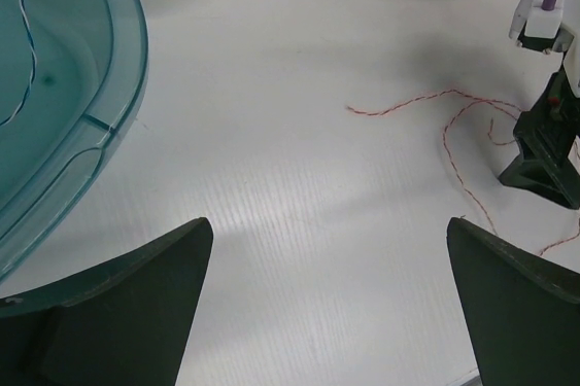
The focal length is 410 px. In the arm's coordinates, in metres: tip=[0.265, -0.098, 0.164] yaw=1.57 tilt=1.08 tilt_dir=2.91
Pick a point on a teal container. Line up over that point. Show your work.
Teal container: pixel (83, 9)
Spot straight below the gripper: (245, 234)
Offset right in the picture ≈ -0.104 m
Offset up in the picture ≈ 0.125 m
Picture right, in the arm's axes = (cos(yaw), sin(yaw)) = (cos(1.57), sin(1.57)) = (0.001, 1.000)
Picture up, in the arm's axes = (-sin(yaw), cos(yaw)) = (-1.000, 0.001)
Move = offset right × picture right + offset up × picture up = -0.104 × (0.001, 1.000) + 0.125 × (-1.000, 0.001) = (-0.125, -0.104) m
Target = tip + move = (0.265, -0.098) + (-0.125, -0.104) = (0.140, -0.202) m
Distance to move = √((-0.125)² + (-0.104)²) = 0.163 m
Lined up to begin with (within 0.02 m)? 0.163 ≥ 0.02, so no
